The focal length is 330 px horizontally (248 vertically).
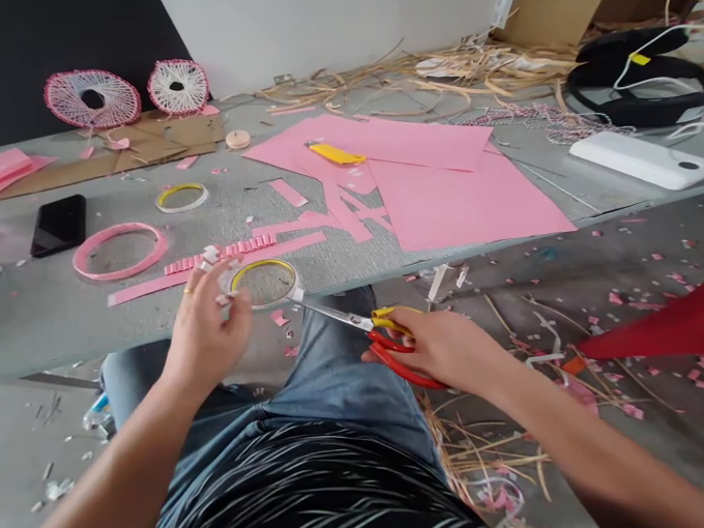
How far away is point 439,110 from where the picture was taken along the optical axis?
2.096 ft

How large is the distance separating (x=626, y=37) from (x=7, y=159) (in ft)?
4.399

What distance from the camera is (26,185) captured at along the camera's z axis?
2.015 feet

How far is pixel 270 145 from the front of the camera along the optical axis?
61.0 cm

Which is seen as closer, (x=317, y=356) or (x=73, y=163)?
(x=317, y=356)

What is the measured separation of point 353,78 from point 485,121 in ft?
1.375

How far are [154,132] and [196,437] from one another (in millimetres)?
817

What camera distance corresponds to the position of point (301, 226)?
46.3 cm

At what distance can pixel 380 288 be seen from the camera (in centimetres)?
136.3

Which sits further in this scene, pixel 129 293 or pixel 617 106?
pixel 617 106

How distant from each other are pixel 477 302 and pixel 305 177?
3.228 feet

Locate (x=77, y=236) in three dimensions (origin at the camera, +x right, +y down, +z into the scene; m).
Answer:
(-0.452, -0.059, 0.498)

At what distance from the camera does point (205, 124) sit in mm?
704

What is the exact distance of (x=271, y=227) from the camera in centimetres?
46.6

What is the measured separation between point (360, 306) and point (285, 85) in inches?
30.70

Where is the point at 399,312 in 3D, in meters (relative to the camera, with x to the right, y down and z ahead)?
(0.047, 0.064, 0.356)

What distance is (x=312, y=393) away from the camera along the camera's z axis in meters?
0.533

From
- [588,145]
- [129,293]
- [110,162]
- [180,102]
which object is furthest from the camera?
[180,102]

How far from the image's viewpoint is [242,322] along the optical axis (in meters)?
0.303

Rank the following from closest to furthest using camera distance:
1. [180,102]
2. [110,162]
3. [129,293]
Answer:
[129,293] → [110,162] → [180,102]

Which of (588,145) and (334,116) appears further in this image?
(334,116)

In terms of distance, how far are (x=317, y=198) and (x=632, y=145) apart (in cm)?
45.5

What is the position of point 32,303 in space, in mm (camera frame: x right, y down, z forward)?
(-439, 72, 426)
